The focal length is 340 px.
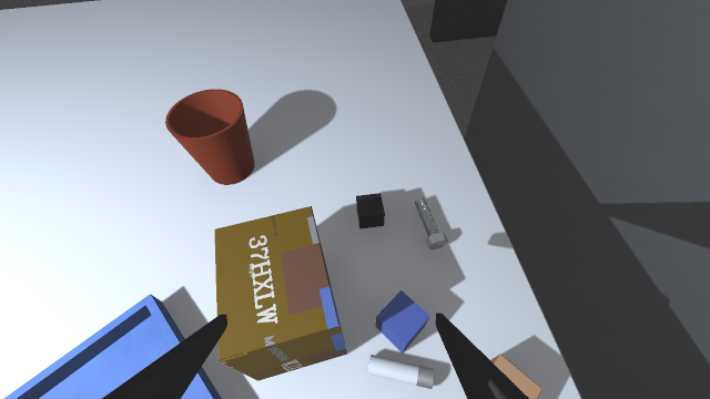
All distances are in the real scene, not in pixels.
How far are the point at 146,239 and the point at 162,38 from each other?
41.7 cm

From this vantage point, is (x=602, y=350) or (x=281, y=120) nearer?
(x=281, y=120)

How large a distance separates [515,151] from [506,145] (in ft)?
0.148

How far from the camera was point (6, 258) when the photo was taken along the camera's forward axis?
1.120ft

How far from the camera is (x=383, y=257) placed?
0.327 m

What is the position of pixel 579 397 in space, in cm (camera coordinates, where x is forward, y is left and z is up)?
(25.5, -17.0, -15.0)

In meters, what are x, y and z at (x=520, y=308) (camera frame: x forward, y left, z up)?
(0.294, -0.145, -0.096)

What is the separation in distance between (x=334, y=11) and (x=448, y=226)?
48.1 cm

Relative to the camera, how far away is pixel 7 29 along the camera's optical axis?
62.2 cm

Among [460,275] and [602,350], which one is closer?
[460,275]

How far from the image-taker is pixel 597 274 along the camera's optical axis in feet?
2.045

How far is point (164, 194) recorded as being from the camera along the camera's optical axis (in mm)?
383

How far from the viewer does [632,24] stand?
49.0 cm

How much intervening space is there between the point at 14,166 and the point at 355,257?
0.442 meters

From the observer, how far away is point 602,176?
58.1 cm

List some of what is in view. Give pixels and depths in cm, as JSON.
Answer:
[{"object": "cup", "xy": [220, 147], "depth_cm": 33.1}, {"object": "bolt", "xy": [429, 226], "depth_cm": 32.9}, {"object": "block", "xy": [369, 211], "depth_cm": 32.9}, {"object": "battery", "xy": [401, 371], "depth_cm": 25.6}, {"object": "box", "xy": [275, 296], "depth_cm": 21.8}, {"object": "cube", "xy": [402, 320], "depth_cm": 26.2}]

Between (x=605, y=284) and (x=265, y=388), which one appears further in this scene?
(x=605, y=284)

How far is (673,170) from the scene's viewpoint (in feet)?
1.502
